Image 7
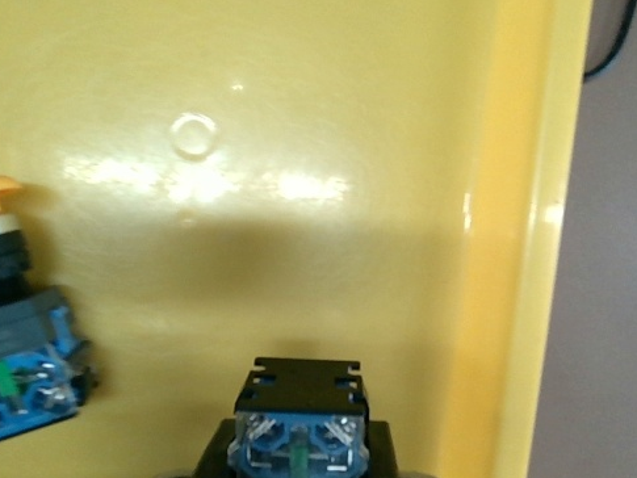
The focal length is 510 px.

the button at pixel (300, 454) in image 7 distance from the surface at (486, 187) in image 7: 129 mm
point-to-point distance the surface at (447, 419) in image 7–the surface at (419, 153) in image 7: 110 mm
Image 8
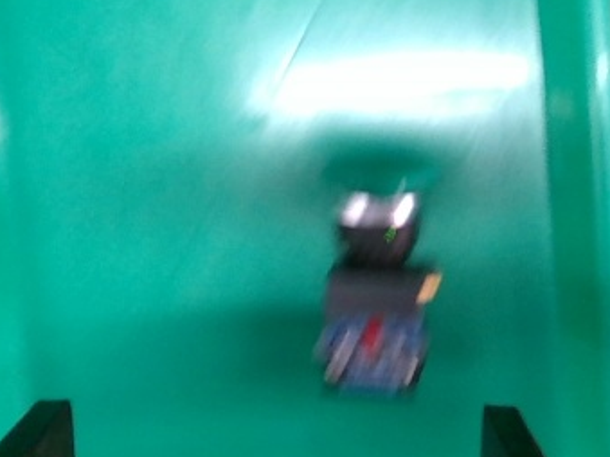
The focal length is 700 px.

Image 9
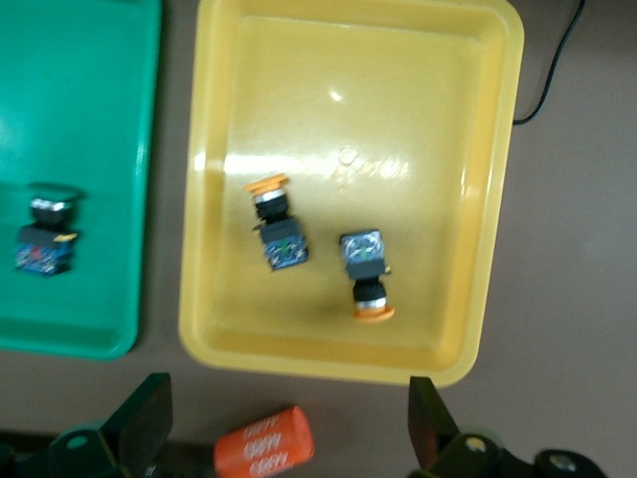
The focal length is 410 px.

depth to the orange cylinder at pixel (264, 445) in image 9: 360 mm
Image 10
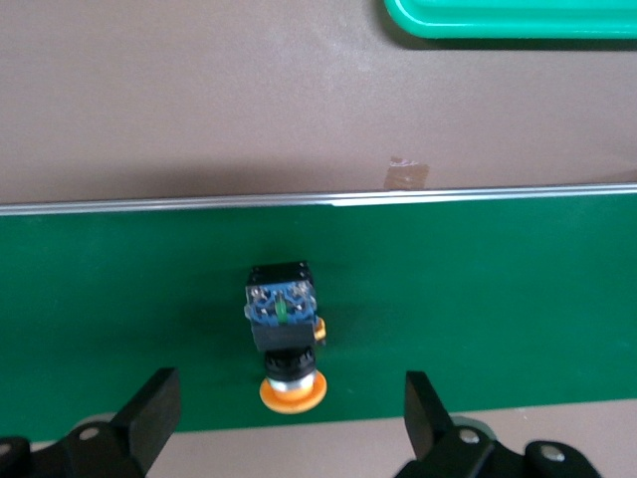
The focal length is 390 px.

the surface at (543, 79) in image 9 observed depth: 355 mm
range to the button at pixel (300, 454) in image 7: 121 mm
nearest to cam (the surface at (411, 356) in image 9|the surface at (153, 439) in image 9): the surface at (153, 439) in image 9
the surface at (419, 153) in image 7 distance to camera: 201 mm
